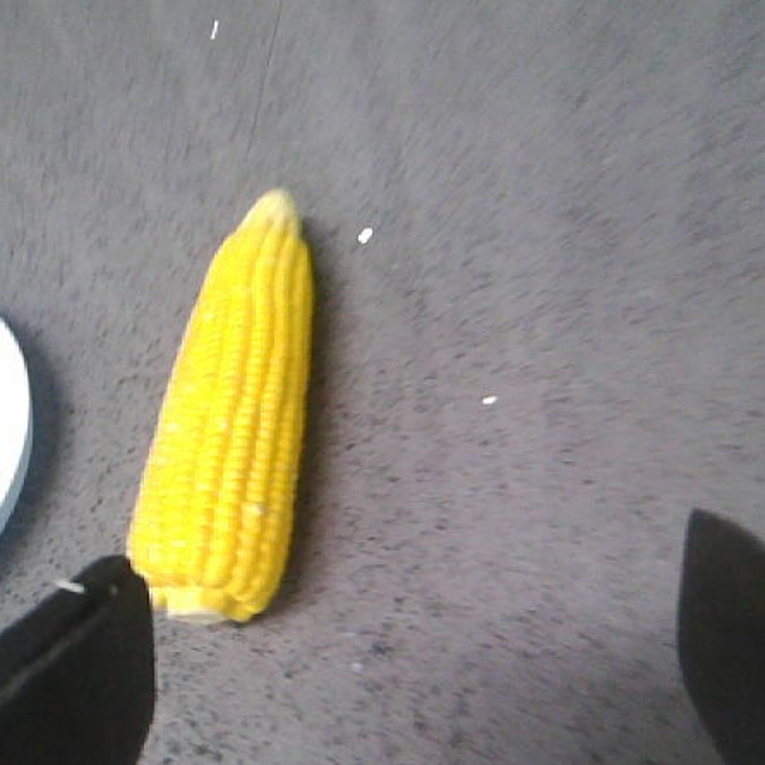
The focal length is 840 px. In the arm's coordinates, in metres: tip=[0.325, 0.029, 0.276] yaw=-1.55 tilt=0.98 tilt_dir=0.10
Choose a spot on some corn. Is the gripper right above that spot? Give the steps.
Corn: at (210, 536)
Spot straight below the gripper: below the image
Gap right in the image ≈ -0.080 m
Gap up in the image ≈ 0.070 m
Image right, in the arm's axes = (cos(yaw), sin(yaw)) = (cos(-1.55), sin(-1.55)) = (0.021, -1.000)
Image up, in the arm's axes = (-sin(yaw), cos(yaw)) = (1.000, 0.021)
Move = gap right × image right + gap up × image up = -0.080 × (0.021, -1.000) + 0.070 × (1.000, 0.021) = (0.068, 0.081) m
Goal = tip + move = (0.325, 0.029) + (0.068, 0.081) = (0.393, 0.110) m
Distance to move = √(0.068² + 0.081²) = 0.106 m
Lined up (within 0.02 m)? 0.106 ≥ 0.02, so no
